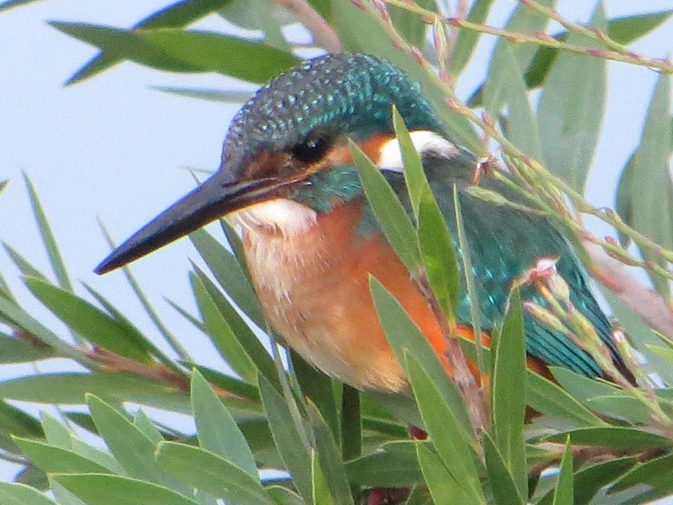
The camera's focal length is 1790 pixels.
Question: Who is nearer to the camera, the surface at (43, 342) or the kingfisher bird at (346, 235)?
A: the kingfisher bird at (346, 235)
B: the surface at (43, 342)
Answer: B

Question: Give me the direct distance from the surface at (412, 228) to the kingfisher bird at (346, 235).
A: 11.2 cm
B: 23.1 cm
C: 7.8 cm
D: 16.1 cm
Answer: A

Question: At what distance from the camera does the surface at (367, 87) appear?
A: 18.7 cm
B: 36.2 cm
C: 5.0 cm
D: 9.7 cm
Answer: B

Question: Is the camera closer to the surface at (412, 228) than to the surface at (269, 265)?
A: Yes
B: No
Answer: A

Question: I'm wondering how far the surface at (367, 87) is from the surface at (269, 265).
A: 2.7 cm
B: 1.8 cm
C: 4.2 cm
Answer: C

